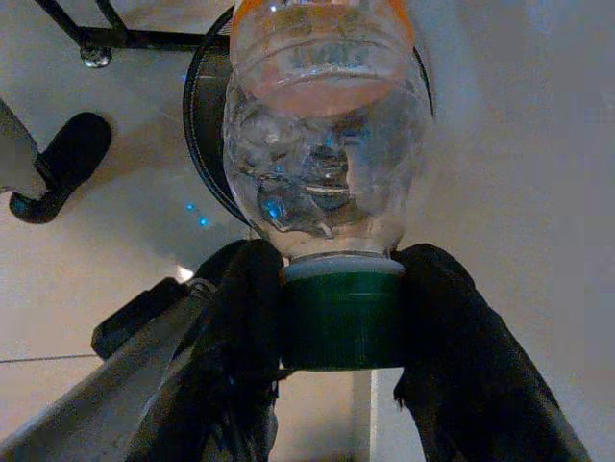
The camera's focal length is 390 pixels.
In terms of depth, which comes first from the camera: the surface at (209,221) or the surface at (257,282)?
surface at (257,282)

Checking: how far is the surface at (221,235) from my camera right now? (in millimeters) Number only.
668

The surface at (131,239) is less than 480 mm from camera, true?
No.

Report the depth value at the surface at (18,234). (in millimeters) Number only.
616

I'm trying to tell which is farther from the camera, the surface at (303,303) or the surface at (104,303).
surface at (104,303)

